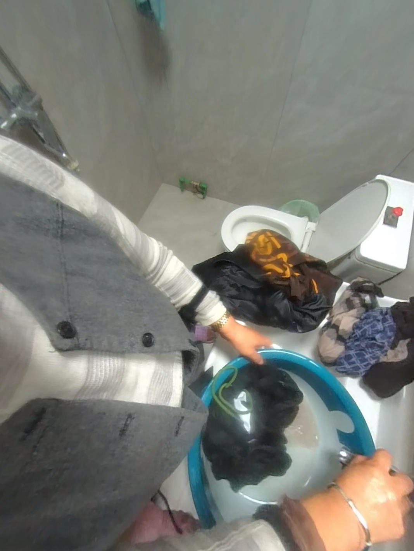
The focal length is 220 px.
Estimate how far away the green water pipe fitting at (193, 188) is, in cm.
168.0
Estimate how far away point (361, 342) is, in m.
0.52
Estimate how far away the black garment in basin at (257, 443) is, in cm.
49.3
